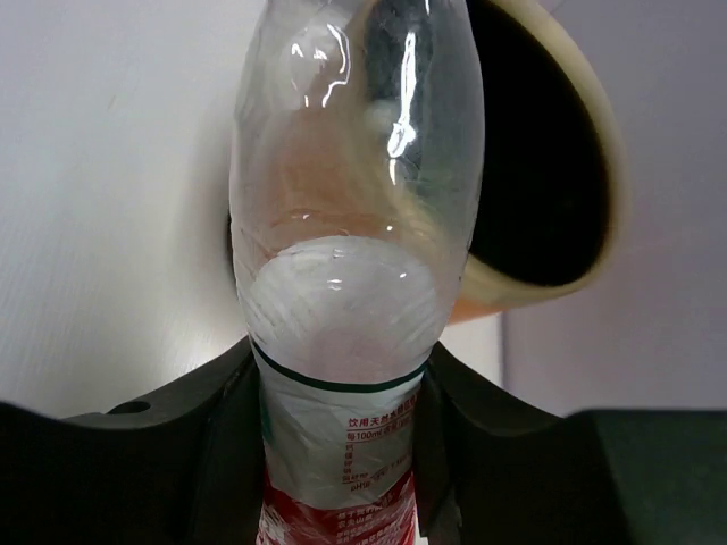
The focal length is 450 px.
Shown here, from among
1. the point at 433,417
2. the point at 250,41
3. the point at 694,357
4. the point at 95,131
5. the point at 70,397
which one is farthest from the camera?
the point at 250,41

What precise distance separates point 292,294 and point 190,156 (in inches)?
15.76

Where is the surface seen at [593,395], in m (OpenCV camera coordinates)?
(0.237, 0.120, 0.456)

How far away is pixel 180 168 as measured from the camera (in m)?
0.446

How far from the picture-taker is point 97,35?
0.442 meters

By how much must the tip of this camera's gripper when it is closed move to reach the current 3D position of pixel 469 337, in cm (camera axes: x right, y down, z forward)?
(14.0, 5.7, 41.4)

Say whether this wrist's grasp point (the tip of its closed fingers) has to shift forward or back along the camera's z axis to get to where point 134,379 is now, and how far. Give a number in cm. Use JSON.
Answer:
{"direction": "forward", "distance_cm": 22.8}

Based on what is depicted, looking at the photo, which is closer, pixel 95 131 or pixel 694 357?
pixel 694 357

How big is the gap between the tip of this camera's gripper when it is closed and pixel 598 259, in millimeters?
207

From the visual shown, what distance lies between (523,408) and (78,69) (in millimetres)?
513

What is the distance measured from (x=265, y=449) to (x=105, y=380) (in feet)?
1.041

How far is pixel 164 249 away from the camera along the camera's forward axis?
16.47 inches

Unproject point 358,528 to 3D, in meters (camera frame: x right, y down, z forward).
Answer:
(-0.001, 0.065, 0.115)

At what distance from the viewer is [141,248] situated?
1.340 ft

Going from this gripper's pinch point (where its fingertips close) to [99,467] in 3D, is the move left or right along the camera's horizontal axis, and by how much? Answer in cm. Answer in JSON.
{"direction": "left", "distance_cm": 2.3}

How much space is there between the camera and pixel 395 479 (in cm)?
11.6

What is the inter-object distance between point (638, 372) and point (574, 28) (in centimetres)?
44.6

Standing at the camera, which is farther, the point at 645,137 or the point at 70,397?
the point at 645,137

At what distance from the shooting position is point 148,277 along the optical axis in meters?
0.404

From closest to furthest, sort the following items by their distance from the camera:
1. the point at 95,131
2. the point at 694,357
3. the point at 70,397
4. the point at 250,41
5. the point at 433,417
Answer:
the point at 433,417 → the point at 70,397 → the point at 694,357 → the point at 95,131 → the point at 250,41

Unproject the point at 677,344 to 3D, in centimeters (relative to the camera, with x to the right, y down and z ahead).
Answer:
(28.2, 5.9, 39.6)

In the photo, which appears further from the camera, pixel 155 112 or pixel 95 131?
pixel 155 112

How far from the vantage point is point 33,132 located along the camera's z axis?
39.1 centimetres

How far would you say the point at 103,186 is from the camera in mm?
407

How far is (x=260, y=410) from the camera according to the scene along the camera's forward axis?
112 millimetres

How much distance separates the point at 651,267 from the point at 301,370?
17.43 inches

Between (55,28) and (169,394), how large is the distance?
503 millimetres
